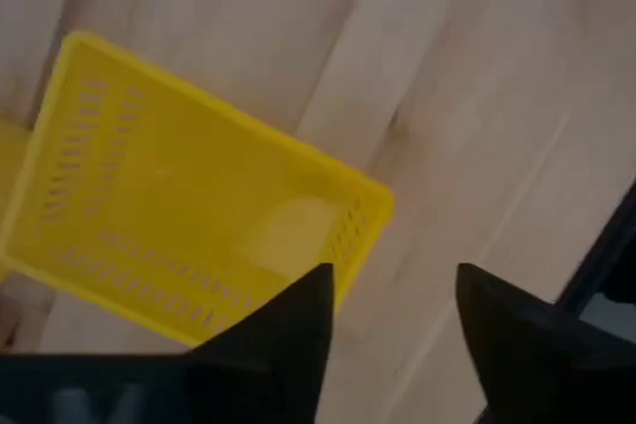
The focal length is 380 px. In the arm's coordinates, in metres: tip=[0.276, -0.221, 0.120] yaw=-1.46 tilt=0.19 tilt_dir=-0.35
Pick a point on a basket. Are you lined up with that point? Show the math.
Basket: at (180, 207)
Spot straight below the gripper: (373, 225)
Gap right in the picture ≈ -0.109 m
Gap up in the picture ≈ 0.004 m
Picture right, in the arm's axes = (cos(yaw), sin(yaw)) = (cos(-1.46), sin(-1.46)) = (0.111, -0.994)
Picture up, in the arm's axes = (-sin(yaw), cos(yaw)) = (0.994, 0.111)
Move = gap right · picture right + gap up · picture up = -0.109 · (0.111, -0.994) + 0.004 · (0.994, 0.111) = (-0.008, 0.109) m
Goal = tip + move = (0.276, -0.221) + (-0.008, 0.109) = (0.268, -0.112) m
Distance to move = √((-0.008)² + 0.109²) = 0.109 m
Lined up (within 0.02 m)? 0.109 ≥ 0.02, so no
